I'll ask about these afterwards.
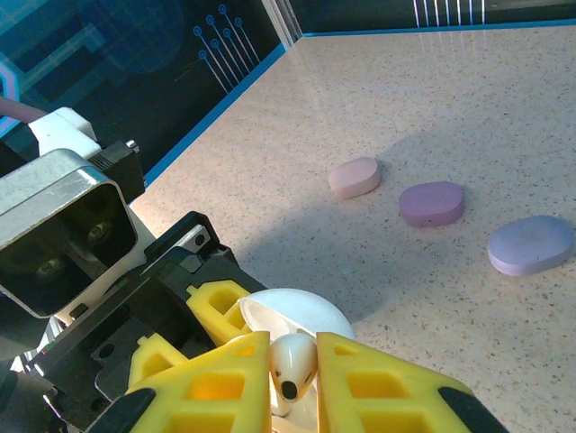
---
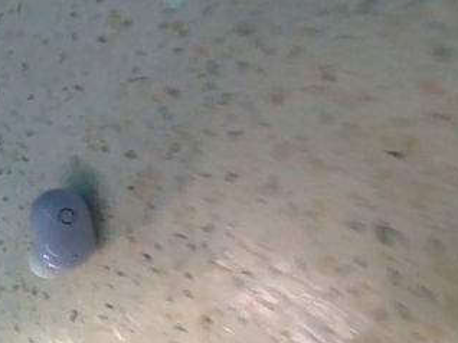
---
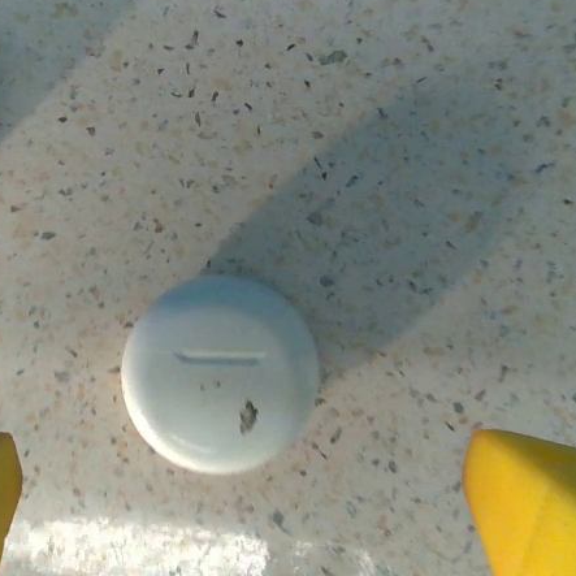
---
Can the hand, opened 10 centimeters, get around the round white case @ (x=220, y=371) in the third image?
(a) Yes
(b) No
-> (a)
